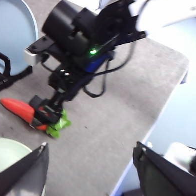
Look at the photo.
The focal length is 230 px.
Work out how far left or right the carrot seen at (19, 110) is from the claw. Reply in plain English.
In the left-right direction, the carrot seen at (19, 110) is displaced from the claw by 16.0 cm left.
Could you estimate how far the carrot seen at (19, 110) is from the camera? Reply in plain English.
Relative to the camera, the carrot seen at (19, 110) sits at a depth of 50.0 cm.
